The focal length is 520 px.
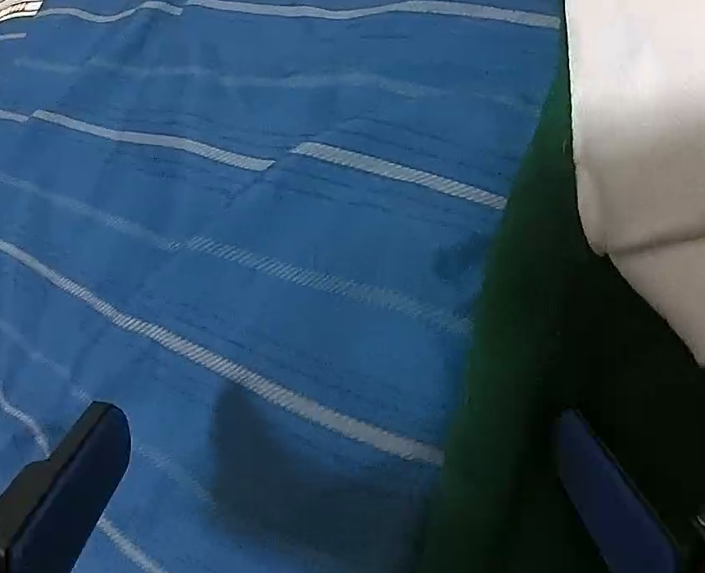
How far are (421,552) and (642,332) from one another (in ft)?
0.243

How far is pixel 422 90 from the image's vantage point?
140mm

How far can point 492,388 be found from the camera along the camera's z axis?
0.113m

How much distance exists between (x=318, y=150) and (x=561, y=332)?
85mm

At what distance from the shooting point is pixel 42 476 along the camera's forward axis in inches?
2.98

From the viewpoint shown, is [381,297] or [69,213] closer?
[381,297]

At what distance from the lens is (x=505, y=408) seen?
11.2 centimetres

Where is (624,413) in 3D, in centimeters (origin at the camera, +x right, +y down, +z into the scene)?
(6.5, 3.1, 10.9)

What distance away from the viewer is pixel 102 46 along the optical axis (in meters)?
0.199

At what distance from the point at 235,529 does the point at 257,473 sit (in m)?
0.018

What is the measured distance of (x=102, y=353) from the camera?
165 mm

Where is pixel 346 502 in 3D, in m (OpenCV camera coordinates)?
(-0.001, 0.053, 0.119)

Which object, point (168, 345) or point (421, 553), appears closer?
point (421, 553)

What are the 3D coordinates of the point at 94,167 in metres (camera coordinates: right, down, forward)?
(-0.103, -0.046, 0.183)

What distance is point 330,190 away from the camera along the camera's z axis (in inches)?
5.61

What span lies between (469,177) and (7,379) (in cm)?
20.2

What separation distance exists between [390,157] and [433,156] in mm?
12

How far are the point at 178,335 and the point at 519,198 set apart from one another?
10.6 centimetres

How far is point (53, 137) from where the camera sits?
7.77 inches

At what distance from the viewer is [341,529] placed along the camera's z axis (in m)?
0.118
